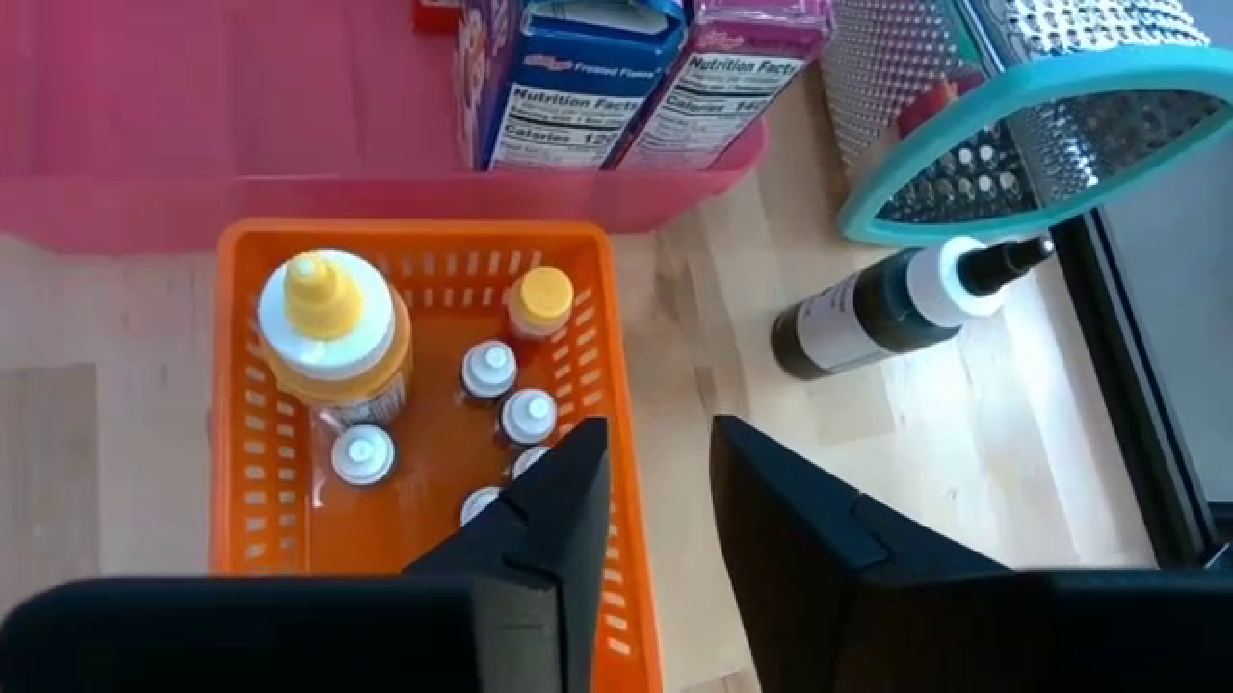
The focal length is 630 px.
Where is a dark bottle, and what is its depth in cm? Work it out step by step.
Location: (896, 308)
Opposite edges: (897, 252), (929, 345)
Span in pixels = sqrt((929 - 897)**2 + (345 - 252)**2) = 98 px
Real span ~ 3.3 cm
Depth = focal length * real span / span in pixels = 630 * 3.3 / 98 = 21.2 cm
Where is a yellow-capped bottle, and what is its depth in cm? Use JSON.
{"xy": [332, 310], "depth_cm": 12.5}
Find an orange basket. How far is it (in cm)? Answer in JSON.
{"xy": [297, 522], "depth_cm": 20.0}
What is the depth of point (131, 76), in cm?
22.6
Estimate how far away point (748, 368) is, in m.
0.274
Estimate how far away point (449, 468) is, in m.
0.224
